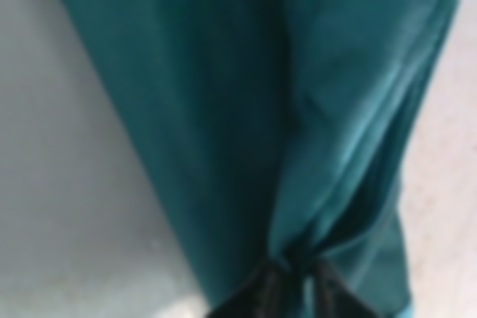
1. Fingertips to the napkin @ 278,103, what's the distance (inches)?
2 in.
